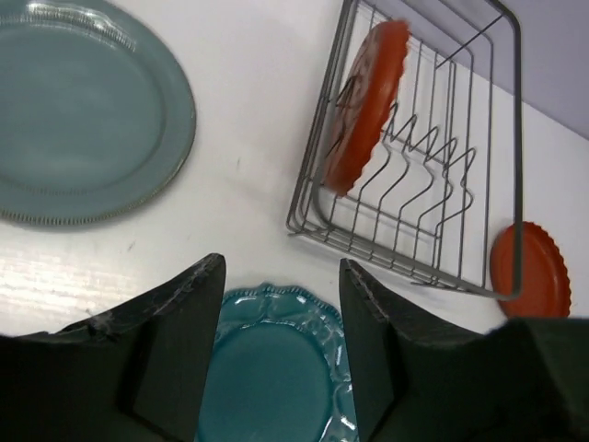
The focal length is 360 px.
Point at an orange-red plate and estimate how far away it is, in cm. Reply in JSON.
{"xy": [363, 110], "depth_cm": 28.0}
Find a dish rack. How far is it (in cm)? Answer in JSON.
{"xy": [428, 206], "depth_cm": 48.8}
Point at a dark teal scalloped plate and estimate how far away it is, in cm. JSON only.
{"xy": [279, 387], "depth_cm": 33.7}
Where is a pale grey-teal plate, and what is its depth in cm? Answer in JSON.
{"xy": [98, 117], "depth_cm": 31.7}
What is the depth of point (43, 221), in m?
0.27
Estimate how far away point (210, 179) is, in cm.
35.9
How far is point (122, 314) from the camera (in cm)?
8.5
